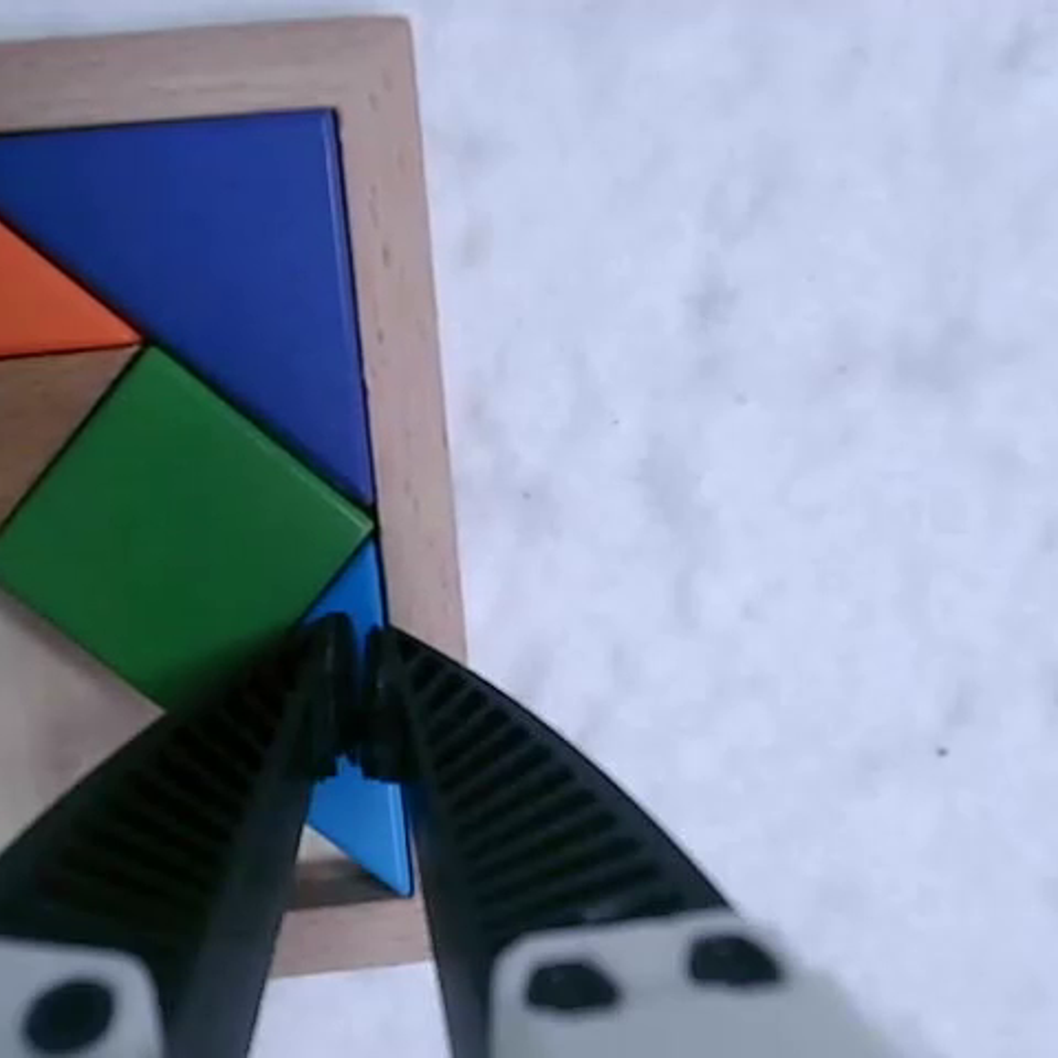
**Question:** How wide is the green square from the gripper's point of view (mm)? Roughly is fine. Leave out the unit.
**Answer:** 35

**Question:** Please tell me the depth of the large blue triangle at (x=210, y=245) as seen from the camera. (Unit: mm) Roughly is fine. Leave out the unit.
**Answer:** 125

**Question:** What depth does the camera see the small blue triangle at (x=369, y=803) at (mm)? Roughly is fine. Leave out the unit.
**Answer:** 136

